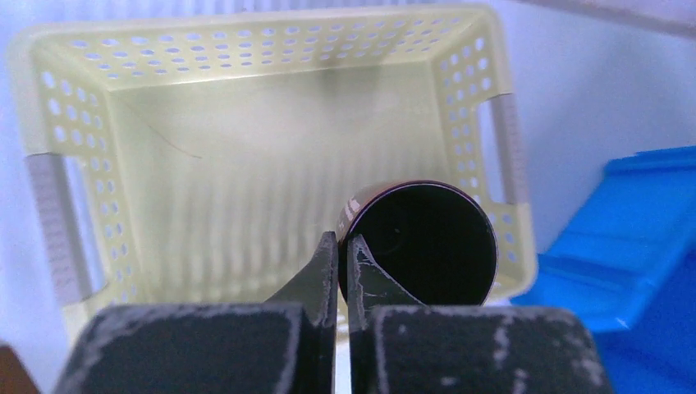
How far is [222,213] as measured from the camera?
0.911ft

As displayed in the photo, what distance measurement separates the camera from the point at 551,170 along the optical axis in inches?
14.20

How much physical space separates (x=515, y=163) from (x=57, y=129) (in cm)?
28.5

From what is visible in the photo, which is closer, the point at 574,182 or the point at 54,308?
the point at 54,308

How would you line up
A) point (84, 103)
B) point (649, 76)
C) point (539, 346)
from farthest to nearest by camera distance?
point (649, 76) → point (84, 103) → point (539, 346)

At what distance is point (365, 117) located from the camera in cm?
30.6

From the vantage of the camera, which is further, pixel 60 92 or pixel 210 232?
pixel 210 232

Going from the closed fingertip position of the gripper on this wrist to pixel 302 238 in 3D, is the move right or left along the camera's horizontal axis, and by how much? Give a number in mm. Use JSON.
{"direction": "left", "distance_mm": 38}

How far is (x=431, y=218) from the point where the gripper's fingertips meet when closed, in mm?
49

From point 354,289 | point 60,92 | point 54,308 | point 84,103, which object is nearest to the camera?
point 354,289

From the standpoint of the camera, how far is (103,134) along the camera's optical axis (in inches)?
9.52

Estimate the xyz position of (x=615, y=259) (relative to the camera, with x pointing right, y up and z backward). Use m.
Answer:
(0.216, -0.051, -0.285)

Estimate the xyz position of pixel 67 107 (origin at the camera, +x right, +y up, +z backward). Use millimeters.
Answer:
(-164, 52, -203)

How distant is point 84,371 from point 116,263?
238 millimetres

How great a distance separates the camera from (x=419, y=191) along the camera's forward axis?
0.161 meters

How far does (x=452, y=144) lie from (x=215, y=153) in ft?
0.657

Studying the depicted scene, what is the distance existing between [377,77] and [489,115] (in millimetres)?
102

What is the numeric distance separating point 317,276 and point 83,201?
0.181 m

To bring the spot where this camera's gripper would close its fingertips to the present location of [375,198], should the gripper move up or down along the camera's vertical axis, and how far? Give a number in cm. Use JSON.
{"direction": "up", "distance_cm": 1.9}

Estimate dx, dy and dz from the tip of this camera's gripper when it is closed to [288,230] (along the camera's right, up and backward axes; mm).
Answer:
(-49, -8, -142)

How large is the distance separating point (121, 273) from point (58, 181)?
77 millimetres

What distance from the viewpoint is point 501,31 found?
24.7 cm

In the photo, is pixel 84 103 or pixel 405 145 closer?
pixel 84 103

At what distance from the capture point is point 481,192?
289 millimetres

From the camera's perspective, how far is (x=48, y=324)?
9.88 inches

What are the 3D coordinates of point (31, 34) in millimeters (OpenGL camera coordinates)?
(-161, 82, -177)

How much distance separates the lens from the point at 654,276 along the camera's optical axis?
0.249m
